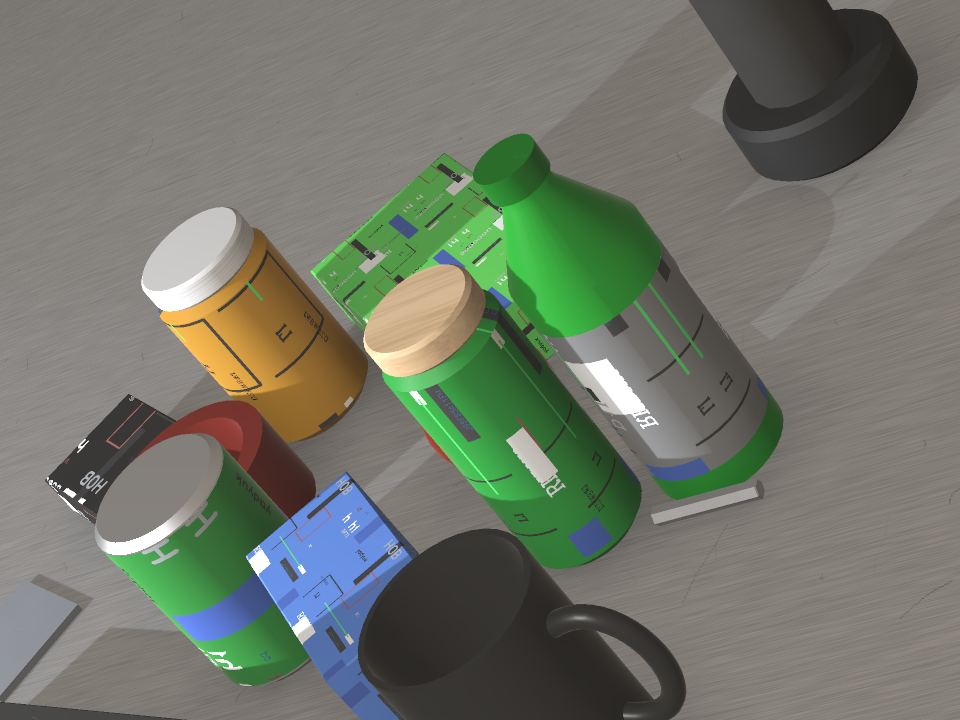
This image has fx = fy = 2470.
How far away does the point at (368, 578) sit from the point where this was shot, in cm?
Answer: 107.4 cm.
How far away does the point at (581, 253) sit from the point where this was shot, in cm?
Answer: 102.8 cm.
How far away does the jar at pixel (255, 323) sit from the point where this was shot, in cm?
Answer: 127.5 cm.
